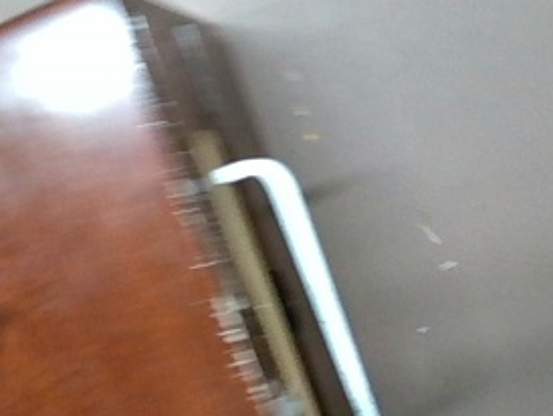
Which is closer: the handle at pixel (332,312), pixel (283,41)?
handle at pixel (332,312)
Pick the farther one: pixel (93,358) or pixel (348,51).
pixel (348,51)
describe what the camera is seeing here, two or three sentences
A glossy reddish-brown panel with a rough, chipped-looking edge fills the left side, with a bright glare near the top. A white bent bar, possibly a handle, runs alongside that edge. The rest is a plain grey surface with a few small light flecks on it.
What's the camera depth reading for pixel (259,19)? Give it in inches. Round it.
20
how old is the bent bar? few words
Can't tell from the photo
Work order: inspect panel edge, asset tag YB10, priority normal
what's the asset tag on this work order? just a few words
YB10
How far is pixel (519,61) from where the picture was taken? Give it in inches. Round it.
20
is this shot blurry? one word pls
Yes
